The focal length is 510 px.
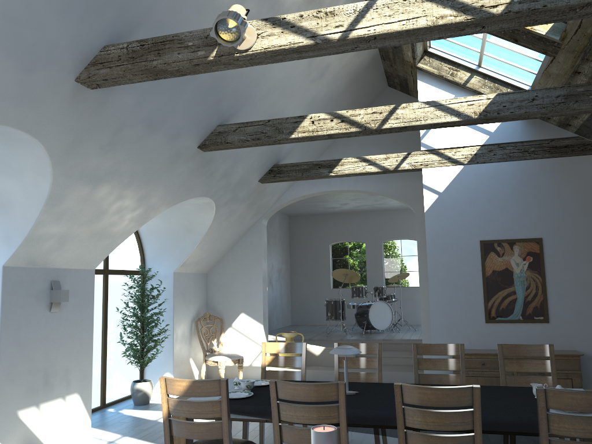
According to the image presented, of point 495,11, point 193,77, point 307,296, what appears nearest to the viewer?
point 495,11

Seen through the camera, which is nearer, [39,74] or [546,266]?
[39,74]

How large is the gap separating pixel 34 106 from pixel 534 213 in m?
5.67

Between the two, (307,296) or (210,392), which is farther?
(307,296)

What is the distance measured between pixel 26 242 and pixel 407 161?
4.70 meters

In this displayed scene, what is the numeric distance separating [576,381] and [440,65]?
4247 millimetres

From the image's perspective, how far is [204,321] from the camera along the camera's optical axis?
8498mm

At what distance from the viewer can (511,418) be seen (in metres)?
3.12

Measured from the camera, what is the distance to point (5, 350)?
4.75 metres

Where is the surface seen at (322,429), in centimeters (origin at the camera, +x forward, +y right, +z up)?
(165, 9, -67)

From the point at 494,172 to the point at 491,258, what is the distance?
112 centimetres

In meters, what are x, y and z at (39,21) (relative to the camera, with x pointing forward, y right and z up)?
(3.22, -1.61, 1.26)

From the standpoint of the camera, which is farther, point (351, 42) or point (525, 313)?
point (525, 313)

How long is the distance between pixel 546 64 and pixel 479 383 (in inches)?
147

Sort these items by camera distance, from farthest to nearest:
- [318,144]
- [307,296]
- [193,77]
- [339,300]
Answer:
[307,296]
[339,300]
[318,144]
[193,77]

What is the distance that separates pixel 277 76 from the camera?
18.8 feet

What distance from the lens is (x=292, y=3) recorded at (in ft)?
16.2

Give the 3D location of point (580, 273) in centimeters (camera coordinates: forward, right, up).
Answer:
(625, 347, -62)

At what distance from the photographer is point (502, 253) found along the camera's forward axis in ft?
21.3

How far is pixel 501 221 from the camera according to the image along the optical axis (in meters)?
6.56

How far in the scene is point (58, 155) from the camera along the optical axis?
4213 millimetres

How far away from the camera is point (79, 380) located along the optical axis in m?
5.68

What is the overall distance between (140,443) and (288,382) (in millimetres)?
3001
